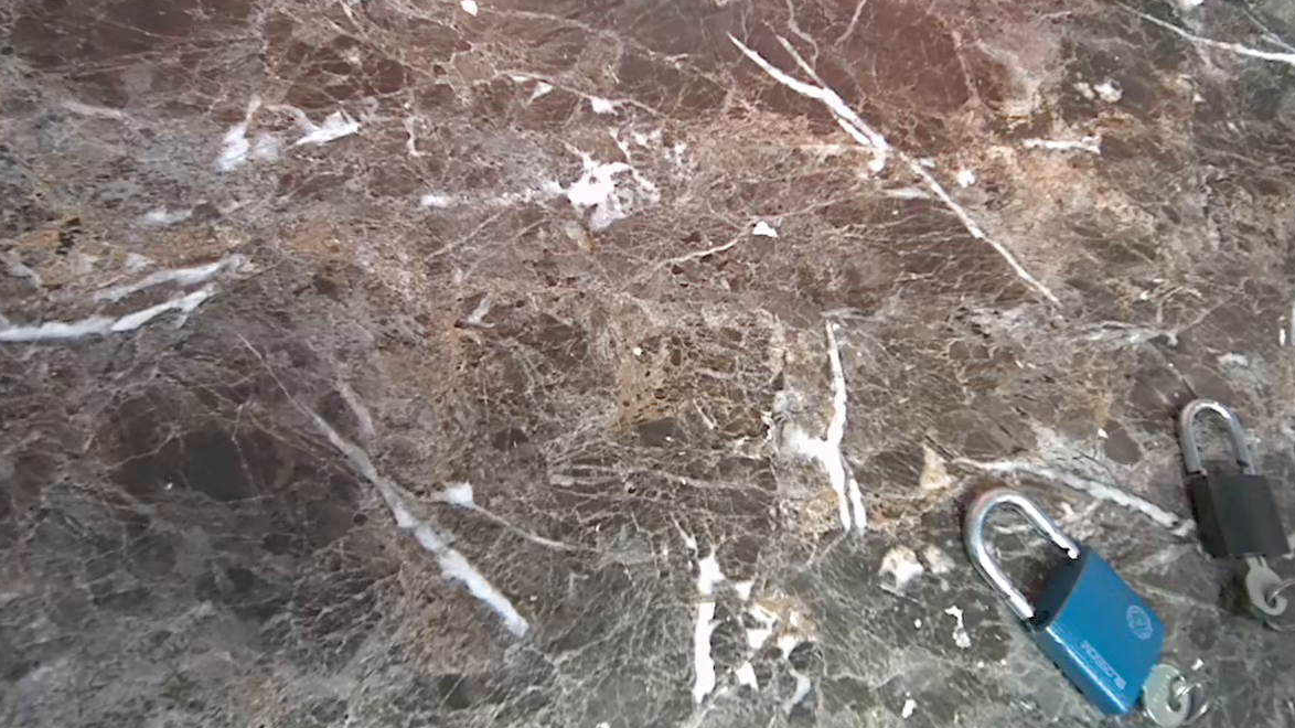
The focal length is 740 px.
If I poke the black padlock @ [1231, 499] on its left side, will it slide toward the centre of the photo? no
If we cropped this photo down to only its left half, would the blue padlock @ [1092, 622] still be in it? no
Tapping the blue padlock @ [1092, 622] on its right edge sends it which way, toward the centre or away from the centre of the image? toward the centre
